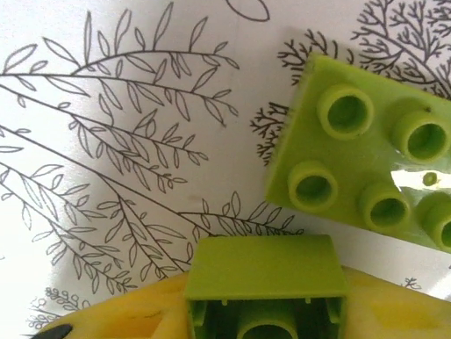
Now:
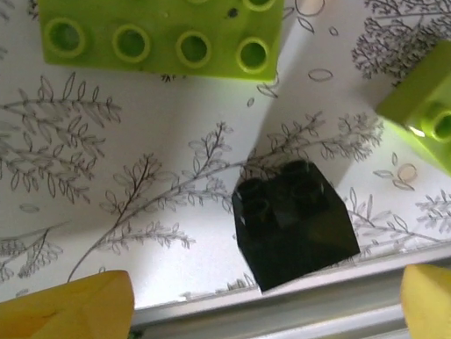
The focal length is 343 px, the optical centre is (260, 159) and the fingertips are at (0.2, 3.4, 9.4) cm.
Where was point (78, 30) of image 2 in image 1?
[333, 186]
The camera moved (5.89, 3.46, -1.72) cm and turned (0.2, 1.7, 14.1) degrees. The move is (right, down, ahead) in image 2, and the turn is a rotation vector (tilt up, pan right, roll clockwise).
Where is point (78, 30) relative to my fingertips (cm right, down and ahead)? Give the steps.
Match in image 1: (333, 186)
Lens distortion: small
Without the rotation = (333, 186) rotated by (-0.2, -1.7, -14.1) degrees = (327, 170)
Disparity in x = 327 - 78 = 249 px
Pixels from centre = 327 - 260 = 67 px
Depth = (focal length * move right - pixels from centre * move ahead) / disparity = (343 * 5.89 - 67 * (-1.72)) / 249 = (2020.27 - (-115.24)) / 249 = 2135.51 / 249 = 8.6 cm
Right of the camera = (x - centre x) * depth / focal length = (78 - 260) * 8.6 / 343 = -4.6 cm
Down from the camera = (y - centre y) * depth / focal length = (30 - 159) * 8.6 / 343 = -3.2 cm
Offset = (right, down, depth) - fingertips = (-4.6, -3.2, 8.6) - (0.2, 3.4, 9.4) = (-4.8, -6.6, -0.8) cm
Is that point where the fingertips would close? no
